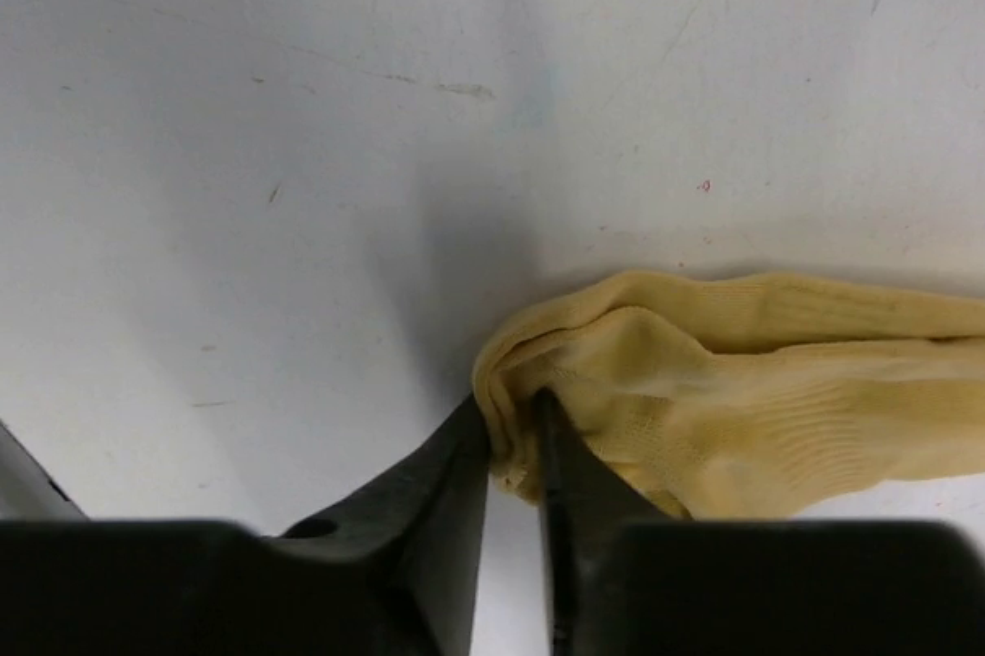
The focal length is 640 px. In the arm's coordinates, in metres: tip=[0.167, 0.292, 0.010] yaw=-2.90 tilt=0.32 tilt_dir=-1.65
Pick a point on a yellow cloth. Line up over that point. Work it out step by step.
Yellow cloth: at (761, 396)
Where the gripper would land: (511, 408)
Gap right in the picture ≈ 0.056 m
Gap up in the picture ≈ 0.006 m
Picture right, in the arm's axes = (cos(yaw), sin(yaw)) = (cos(-2.90), sin(-2.90)) = (-0.971, -0.239)
Picture up, in the arm's axes = (-sin(yaw), cos(yaw)) = (0.239, -0.971)
Move = gap right × picture right + gap up × picture up = 0.056 × (-0.971, -0.239) + 0.006 × (0.239, -0.971) = (-0.053, -0.019) m
Goal = tip + move = (0.167, 0.292) + (-0.053, -0.019) = (0.114, 0.273) m
Length of the move = √((-0.053)² + (-0.019)²) = 0.056 m
Lined up to begin with (within 0.02 m)? 0.056 ≥ 0.02, so no
